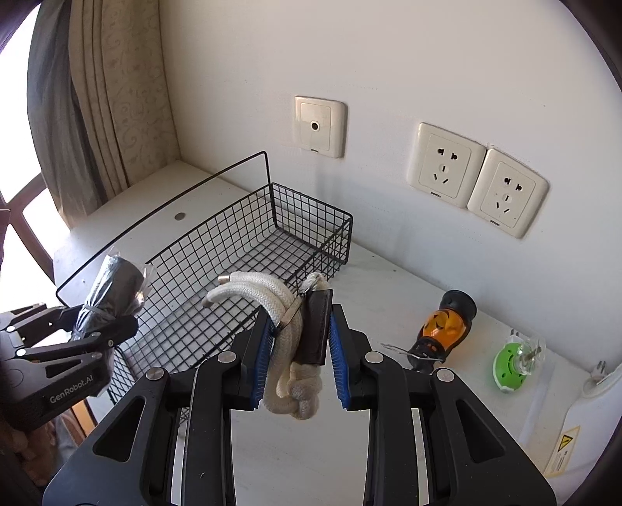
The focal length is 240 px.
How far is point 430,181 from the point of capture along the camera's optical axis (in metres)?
0.25

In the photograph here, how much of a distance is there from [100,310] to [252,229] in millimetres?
313

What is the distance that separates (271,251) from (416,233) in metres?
0.23

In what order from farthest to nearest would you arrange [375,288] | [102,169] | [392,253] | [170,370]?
[102,169]
[392,253]
[375,288]
[170,370]

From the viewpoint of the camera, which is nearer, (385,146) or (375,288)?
(385,146)

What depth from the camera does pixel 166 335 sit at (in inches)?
11.08

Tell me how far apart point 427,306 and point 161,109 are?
2.551ft

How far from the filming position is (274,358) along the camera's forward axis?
0.344ft

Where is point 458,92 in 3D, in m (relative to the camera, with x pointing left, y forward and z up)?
(-0.165, 0.167, 0.166)

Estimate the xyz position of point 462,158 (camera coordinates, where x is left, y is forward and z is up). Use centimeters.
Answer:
(-17.8, 20.5, 10.4)

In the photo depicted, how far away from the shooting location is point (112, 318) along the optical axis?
0.14 m

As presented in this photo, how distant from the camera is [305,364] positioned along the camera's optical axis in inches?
4.00

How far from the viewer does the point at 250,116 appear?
1.252ft

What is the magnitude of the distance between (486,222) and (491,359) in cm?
18.9

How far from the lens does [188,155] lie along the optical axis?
0.61 metres

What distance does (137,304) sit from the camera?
0.16 m

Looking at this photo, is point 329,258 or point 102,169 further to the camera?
point 102,169

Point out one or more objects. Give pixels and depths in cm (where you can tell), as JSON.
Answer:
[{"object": "orange pumpkin-faced lantern", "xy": [443, 327], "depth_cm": 22.9}, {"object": "small green lamp", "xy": [513, 362]}]
